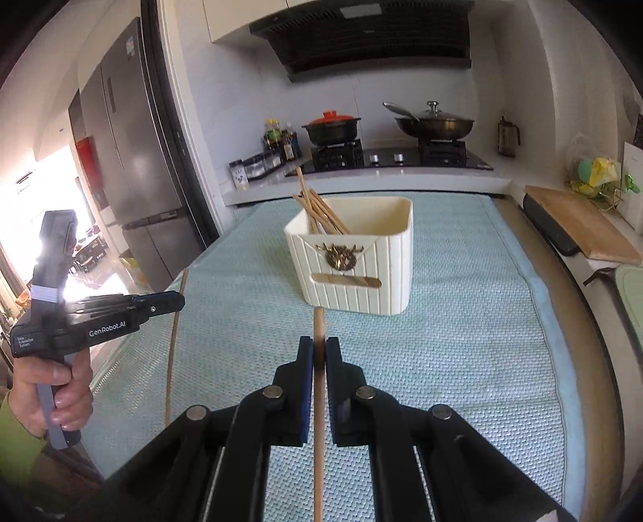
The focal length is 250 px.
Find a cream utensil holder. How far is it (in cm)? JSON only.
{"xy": [373, 258], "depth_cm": 27.6}
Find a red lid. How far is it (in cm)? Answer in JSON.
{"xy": [331, 117], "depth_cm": 83.3}
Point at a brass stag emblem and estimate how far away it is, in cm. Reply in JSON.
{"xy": [340, 256], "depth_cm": 28.9}
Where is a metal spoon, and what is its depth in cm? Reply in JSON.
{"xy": [389, 106], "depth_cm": 55.1}
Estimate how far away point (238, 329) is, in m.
0.37
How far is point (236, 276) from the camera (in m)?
0.49
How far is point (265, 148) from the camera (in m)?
1.11
